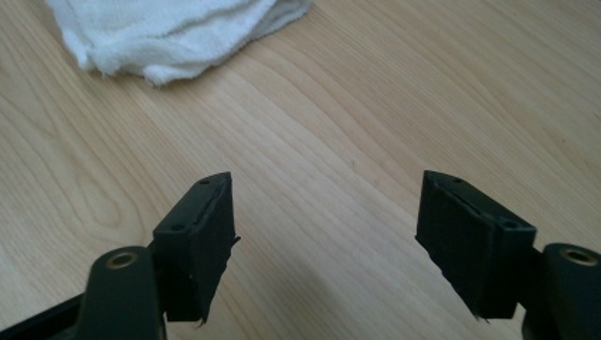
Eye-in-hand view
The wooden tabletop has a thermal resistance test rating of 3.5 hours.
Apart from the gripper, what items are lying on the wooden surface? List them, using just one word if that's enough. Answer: Cloth
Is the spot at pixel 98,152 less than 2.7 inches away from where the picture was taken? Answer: no
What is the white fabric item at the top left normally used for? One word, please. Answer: Wiping
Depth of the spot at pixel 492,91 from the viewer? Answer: The distance from the camera to the spot at pixel 492,91 is 8.8 inches.
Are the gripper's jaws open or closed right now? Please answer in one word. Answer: Open
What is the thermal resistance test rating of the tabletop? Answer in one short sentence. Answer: The tabletop's thermal resistance test rating is 3.5 hours.
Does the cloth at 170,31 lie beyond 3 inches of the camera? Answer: yes
